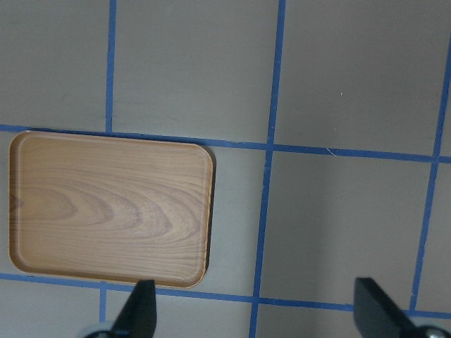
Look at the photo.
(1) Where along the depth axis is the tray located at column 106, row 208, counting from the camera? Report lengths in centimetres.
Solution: ~50 centimetres
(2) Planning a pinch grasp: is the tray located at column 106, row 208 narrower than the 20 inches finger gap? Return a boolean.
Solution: true
